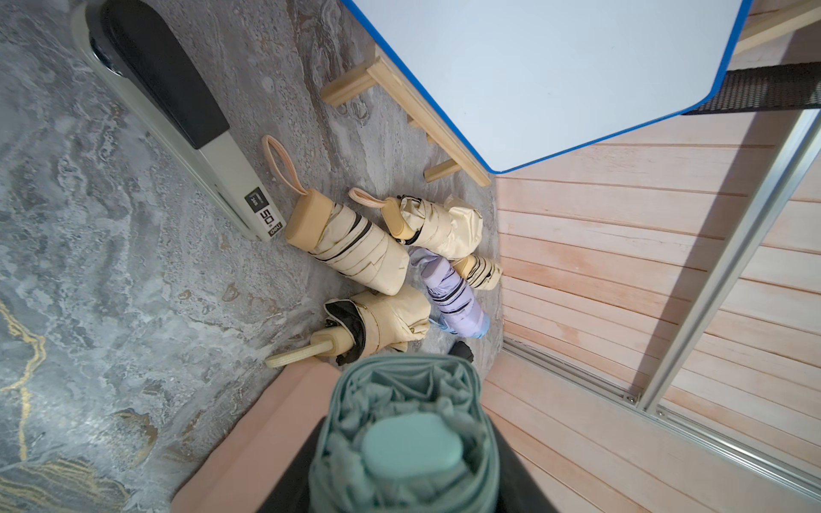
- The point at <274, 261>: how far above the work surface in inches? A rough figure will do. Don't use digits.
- zero inches
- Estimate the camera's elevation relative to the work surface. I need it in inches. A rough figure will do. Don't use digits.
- ten inches
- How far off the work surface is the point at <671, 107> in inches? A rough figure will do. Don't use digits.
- ten inches
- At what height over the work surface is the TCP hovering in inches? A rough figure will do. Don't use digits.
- nine inches
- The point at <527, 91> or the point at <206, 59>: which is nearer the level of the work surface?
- the point at <206, 59>
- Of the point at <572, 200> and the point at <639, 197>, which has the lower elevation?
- the point at <572, 200>
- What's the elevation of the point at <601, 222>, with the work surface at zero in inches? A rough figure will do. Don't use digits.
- seven inches
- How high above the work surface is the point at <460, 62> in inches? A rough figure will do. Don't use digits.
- five inches
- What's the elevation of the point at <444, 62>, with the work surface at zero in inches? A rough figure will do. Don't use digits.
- four inches
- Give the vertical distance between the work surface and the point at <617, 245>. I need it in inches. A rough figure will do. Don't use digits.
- eight inches
